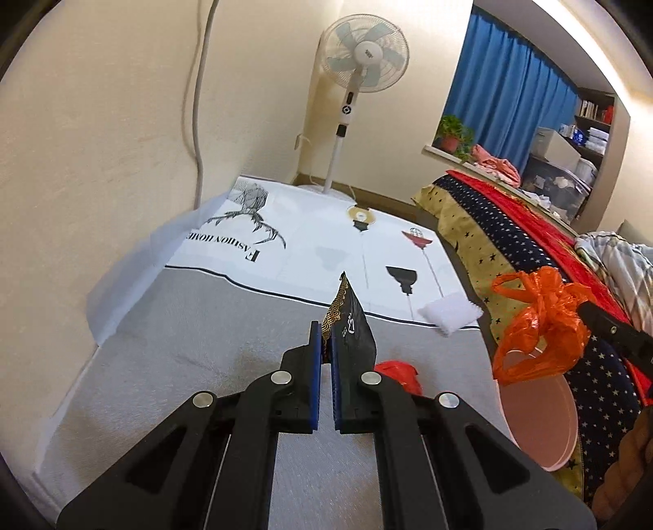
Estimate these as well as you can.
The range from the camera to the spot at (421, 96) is 119cm.
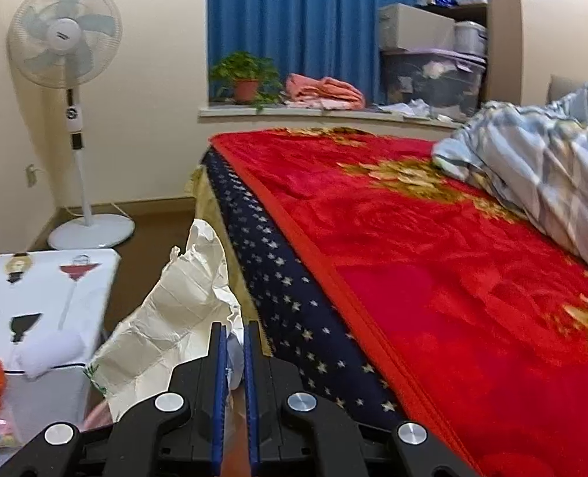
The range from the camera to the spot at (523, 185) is 56cm.
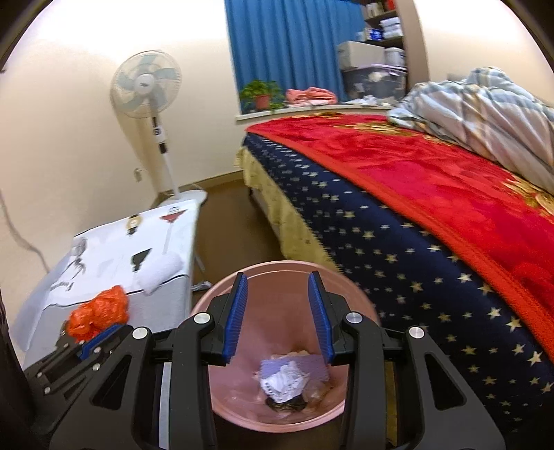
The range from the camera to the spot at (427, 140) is 43cm.
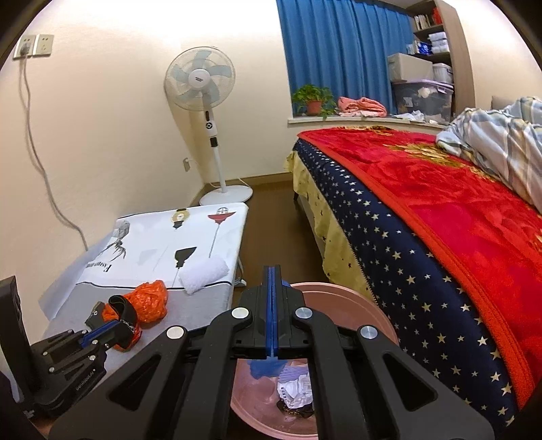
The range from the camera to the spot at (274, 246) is 103cm.
